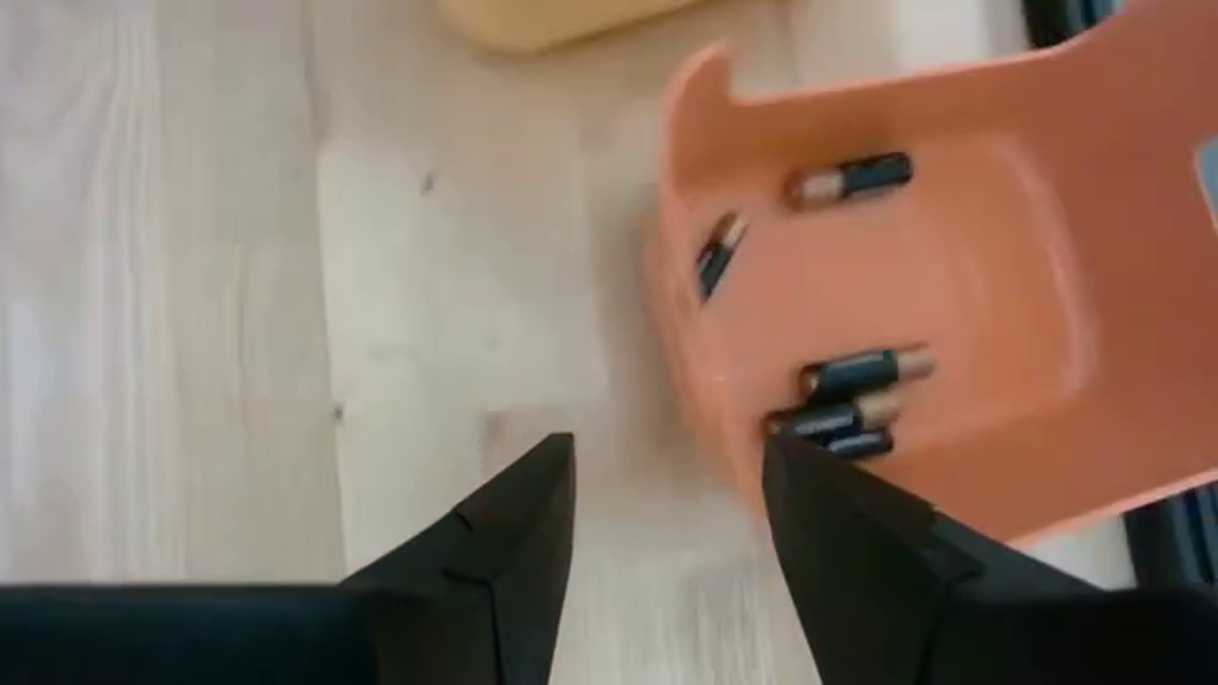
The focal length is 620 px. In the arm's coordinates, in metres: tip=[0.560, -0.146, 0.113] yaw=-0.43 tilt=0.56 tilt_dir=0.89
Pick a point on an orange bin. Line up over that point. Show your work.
Orange bin: at (1030, 263)
Going straight down, the gripper lands at: (598, 455)
Offset right in the image ≈ 0.172 m
Offset up in the image ≈ 0.074 m
Image right, in the arm's axes = (cos(yaw), sin(yaw)) = (cos(-0.43), sin(-0.43)) = (0.909, -0.417)
Image up, in the arm's axes = (-sin(yaw), cos(yaw)) = (0.417, 0.909)
Move = offset right × image right + offset up × image up = 0.172 × (0.909, -0.417) + 0.074 × (0.417, 0.909) = (0.187, -0.004) m
Target = tip + move = (0.560, -0.146) + (0.187, -0.004) = (0.747, -0.150) m
Distance to move = √(0.187² + (-0.004)²) = 0.187 m
Lined up before moving (within 0.02 m)? 0.187 ≥ 0.02, so no
